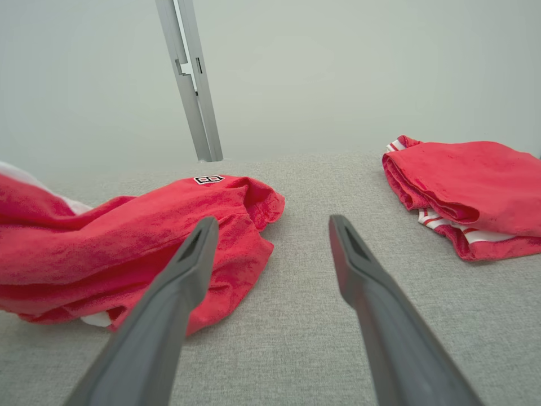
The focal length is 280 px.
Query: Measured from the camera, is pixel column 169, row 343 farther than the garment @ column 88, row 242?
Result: Nope
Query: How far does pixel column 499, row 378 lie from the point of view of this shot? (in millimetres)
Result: 167 mm
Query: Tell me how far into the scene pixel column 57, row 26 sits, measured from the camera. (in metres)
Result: 0.62 m
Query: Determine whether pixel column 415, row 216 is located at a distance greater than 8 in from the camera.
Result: Yep
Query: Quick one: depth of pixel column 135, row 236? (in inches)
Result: 7 in
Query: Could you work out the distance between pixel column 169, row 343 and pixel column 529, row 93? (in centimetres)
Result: 98 cm
